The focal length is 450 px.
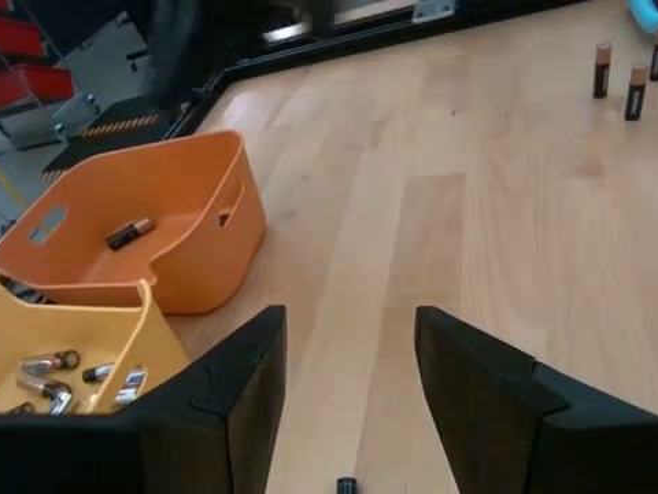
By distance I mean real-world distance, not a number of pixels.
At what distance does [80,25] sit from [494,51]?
15.927ft

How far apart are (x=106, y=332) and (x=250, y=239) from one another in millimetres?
126

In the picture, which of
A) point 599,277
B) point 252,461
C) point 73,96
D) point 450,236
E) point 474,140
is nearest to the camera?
point 252,461

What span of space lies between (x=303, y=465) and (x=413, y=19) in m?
0.538

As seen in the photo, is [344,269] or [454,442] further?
[344,269]

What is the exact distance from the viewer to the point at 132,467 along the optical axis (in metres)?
0.035

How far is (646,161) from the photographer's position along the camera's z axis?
30.8 cm

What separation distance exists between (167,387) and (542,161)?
1.126 ft

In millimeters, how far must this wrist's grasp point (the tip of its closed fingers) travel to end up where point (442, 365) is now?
26

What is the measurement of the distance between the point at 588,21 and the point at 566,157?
0.763 feet

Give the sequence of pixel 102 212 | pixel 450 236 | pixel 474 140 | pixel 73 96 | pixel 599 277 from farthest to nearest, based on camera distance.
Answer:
1. pixel 73 96
2. pixel 102 212
3. pixel 474 140
4. pixel 450 236
5. pixel 599 277

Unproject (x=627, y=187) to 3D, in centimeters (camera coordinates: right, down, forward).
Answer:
(19.7, -3.9, 29.7)

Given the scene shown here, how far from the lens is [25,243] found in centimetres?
36.8

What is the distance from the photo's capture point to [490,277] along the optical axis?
0.917 ft

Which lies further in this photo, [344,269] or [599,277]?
[344,269]

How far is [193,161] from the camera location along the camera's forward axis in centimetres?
38.6

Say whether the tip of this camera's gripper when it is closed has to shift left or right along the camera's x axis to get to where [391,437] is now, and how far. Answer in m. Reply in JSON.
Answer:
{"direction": "right", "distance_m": 0.025}

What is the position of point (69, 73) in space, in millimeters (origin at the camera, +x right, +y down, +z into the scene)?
(-2129, -1420, 3558)

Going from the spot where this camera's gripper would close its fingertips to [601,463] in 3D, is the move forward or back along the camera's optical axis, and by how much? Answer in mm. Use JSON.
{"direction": "back", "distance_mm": 60}

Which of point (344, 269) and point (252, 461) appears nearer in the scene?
point (252, 461)

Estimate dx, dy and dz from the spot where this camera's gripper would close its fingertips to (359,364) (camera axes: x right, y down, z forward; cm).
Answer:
(1.1, 5.0, 15.5)

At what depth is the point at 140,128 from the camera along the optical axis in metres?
3.044

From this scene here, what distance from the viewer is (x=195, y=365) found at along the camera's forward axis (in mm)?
71

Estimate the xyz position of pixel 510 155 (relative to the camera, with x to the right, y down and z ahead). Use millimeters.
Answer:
(143, -72, 355)

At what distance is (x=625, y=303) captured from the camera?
0.241 meters

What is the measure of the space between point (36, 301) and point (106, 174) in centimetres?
13.5

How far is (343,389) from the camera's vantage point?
0.257 m
